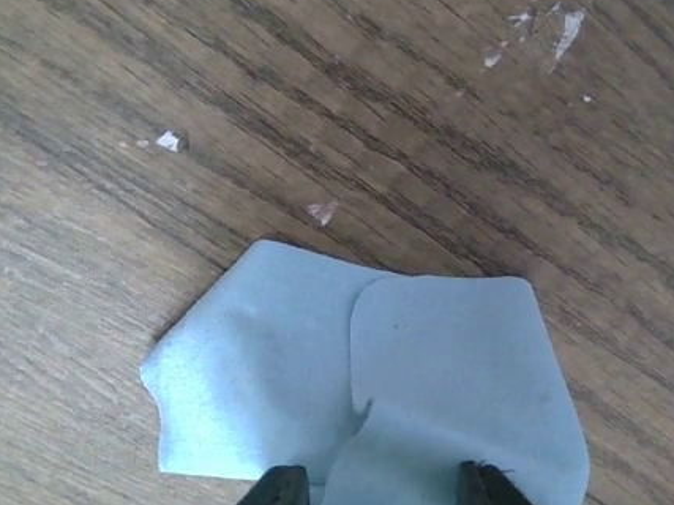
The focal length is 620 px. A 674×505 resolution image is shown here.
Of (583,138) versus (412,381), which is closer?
(412,381)

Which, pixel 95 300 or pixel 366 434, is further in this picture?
pixel 95 300

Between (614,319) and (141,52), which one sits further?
(614,319)

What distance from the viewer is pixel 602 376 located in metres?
0.152

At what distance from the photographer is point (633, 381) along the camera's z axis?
0.153 meters

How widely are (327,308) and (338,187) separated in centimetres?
2.6

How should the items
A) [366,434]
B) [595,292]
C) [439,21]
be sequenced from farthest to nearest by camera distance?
1. [595,292]
2. [439,21]
3. [366,434]

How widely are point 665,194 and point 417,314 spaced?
68mm

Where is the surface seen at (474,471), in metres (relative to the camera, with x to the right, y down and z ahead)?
(0.020, 0.032, 0.087)

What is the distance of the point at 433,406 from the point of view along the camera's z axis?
10.6 centimetres

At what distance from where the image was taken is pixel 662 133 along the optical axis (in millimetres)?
136

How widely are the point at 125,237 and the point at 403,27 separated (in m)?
0.070

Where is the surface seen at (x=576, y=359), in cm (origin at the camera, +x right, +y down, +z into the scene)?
(6.0, 2.7, 14.9)

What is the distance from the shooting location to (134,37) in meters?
0.119

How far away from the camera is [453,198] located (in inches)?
5.30

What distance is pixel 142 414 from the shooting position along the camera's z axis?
0.457 feet

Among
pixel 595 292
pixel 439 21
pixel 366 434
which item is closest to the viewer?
pixel 366 434

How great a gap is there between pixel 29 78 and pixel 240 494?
0.101 meters

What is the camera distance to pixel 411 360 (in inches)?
4.52

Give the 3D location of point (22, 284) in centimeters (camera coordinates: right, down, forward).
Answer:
(-6.4, 0.7, 12.9)

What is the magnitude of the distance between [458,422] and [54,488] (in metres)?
0.097

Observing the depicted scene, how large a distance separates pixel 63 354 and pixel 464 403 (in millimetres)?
85

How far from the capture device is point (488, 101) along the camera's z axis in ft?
0.426
